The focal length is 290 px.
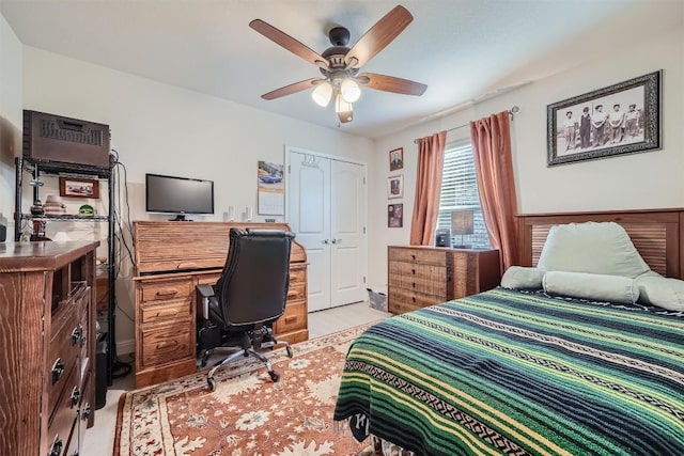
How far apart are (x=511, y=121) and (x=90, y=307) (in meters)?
3.67

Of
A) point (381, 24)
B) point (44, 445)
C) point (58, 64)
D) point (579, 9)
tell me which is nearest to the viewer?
point (44, 445)

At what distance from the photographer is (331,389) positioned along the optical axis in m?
1.99

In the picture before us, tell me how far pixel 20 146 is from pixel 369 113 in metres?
3.13

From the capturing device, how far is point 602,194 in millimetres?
2367

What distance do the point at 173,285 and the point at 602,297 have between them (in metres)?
2.88

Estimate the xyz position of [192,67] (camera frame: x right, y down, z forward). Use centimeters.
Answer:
(-129, -138, 247)

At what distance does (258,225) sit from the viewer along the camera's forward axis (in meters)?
2.93

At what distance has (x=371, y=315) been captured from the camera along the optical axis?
3.67 m

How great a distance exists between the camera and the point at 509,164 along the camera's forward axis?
2875mm

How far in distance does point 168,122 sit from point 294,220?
66.2 inches

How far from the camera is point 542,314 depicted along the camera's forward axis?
150 cm

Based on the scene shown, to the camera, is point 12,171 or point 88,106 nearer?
point 12,171

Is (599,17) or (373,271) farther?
(373,271)

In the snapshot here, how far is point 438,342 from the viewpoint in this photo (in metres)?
1.14

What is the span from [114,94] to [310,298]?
2.95 meters

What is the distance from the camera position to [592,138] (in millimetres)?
2402

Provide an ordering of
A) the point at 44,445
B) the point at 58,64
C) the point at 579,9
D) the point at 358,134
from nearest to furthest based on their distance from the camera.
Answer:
the point at 44,445, the point at 579,9, the point at 58,64, the point at 358,134

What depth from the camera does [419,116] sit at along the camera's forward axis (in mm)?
3619

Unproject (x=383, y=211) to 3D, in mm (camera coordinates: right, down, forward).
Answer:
(630, -245, 4375)

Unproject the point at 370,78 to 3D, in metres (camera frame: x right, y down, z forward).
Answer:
(0.19, -1.02, 1.95)

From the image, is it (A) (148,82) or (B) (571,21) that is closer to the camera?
(B) (571,21)

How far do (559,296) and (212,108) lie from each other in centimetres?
349
